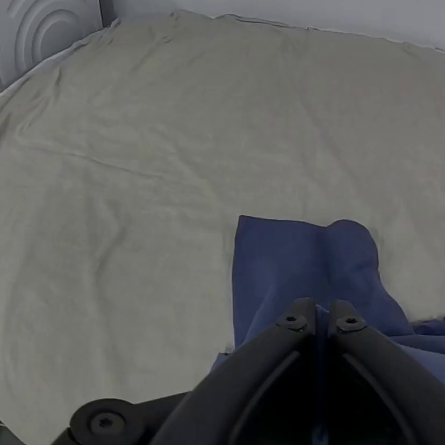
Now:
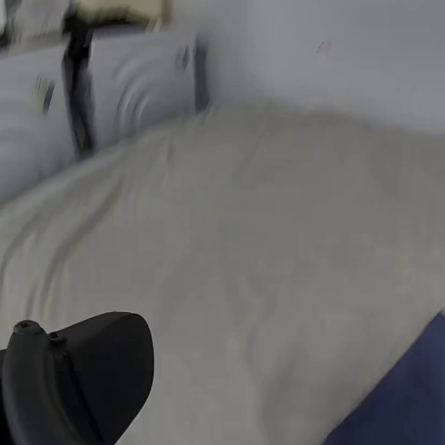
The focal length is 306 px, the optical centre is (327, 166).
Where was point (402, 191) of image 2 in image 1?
[297, 91]
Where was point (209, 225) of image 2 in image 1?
[80, 146]
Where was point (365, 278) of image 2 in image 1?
[232, 189]
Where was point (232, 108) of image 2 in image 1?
[134, 23]
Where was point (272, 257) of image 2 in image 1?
[135, 173]
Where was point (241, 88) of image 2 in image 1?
[146, 1]
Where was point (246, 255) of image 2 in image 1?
[110, 173]
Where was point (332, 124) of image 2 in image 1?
[237, 28]
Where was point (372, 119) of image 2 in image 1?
[284, 22]
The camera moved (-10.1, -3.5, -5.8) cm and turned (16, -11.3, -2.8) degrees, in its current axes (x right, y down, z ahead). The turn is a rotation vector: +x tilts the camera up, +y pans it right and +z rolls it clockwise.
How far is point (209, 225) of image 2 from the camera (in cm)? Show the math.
Same point in image 1: (80, 146)
Lens distortion: too large to triangulate
Depth ≈ 49.8 cm
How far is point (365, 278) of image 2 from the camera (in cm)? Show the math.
Same point in image 1: (232, 189)
Lens distortion: too large to triangulate
Depth ≈ 41.0 cm
